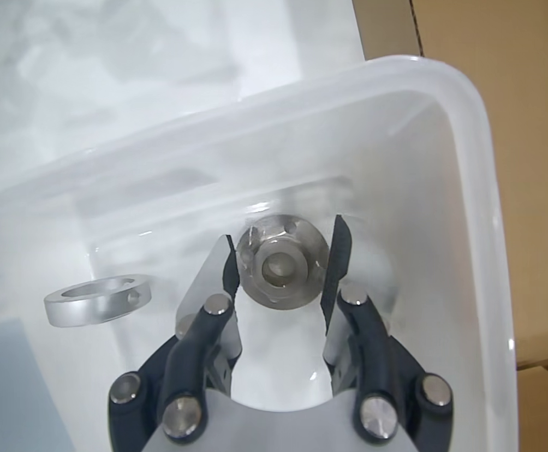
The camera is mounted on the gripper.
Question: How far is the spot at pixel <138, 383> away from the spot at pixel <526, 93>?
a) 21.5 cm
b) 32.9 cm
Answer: a

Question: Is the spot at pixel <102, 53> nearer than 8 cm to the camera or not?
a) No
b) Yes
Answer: a

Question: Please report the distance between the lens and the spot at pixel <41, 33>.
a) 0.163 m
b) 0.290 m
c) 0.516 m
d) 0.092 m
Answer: a

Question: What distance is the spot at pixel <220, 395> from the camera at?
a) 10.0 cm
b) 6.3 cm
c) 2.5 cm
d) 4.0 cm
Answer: b

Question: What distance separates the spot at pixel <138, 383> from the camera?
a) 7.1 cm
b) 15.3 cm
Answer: a

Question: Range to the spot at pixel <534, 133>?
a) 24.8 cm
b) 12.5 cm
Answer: b

